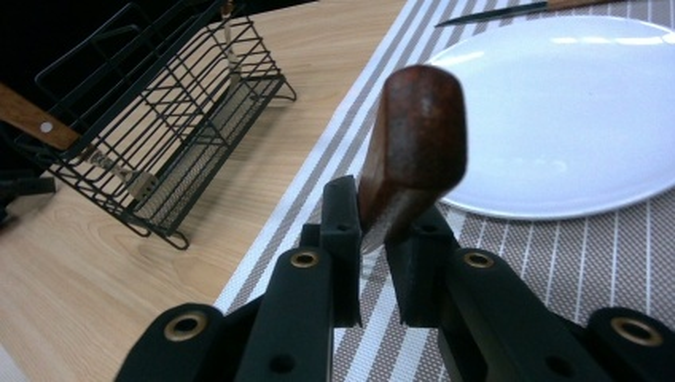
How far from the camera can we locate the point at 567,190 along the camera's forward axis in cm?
19.7

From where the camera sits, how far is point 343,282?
0.079 m

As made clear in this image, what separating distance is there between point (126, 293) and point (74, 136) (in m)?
0.147

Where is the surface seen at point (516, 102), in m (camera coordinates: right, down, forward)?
(0.136, -0.066, 0.260)

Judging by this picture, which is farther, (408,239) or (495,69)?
(495,69)

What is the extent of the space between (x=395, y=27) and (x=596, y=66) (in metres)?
0.228

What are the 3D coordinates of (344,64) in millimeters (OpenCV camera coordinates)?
(9, -148, 405)

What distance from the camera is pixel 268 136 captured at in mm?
368

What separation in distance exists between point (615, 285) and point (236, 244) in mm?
245

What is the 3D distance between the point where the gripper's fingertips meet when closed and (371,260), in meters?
0.120

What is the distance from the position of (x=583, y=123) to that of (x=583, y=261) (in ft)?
0.331

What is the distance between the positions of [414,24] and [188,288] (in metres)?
0.365

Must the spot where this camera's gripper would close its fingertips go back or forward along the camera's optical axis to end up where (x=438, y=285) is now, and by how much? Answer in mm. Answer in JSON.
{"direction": "back", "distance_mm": 34}

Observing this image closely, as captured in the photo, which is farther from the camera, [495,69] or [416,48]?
[416,48]

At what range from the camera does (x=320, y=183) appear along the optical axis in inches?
11.41

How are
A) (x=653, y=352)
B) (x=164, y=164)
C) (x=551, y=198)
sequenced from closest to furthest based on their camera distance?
(x=653, y=352)
(x=551, y=198)
(x=164, y=164)

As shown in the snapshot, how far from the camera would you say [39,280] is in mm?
361

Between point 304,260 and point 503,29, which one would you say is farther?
point 503,29

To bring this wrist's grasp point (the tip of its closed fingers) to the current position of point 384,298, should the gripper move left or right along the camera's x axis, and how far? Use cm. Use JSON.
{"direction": "right", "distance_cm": 1.9}

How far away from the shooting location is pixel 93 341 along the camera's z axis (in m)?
0.275

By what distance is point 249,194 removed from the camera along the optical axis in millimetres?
317

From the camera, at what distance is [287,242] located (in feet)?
0.861

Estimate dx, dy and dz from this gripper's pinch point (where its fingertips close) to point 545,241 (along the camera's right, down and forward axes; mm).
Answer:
(107, 21, 78)

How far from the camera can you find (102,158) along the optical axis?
0.820ft

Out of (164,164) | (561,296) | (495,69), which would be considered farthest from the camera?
(164,164)

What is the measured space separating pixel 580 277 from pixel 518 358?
6.36 inches

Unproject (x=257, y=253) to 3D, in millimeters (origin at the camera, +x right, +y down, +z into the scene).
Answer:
(-61, 49, 267)
